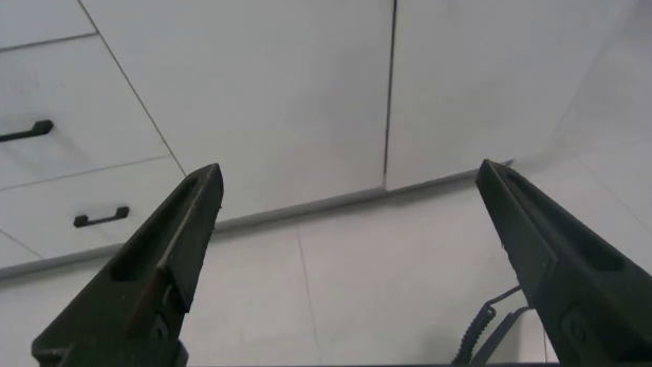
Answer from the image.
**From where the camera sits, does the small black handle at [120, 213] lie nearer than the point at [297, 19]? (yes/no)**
no

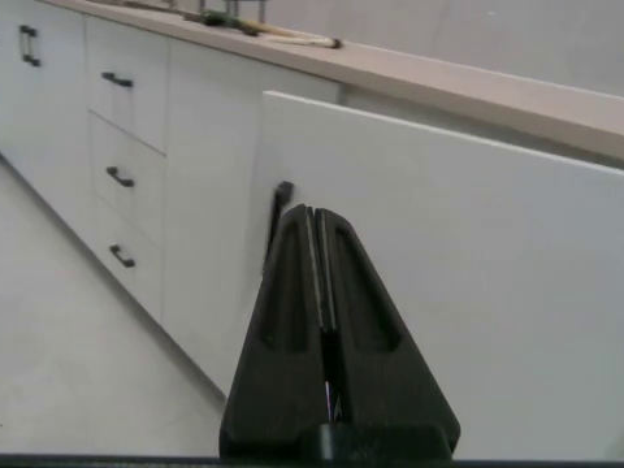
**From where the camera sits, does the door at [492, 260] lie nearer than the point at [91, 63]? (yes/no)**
yes

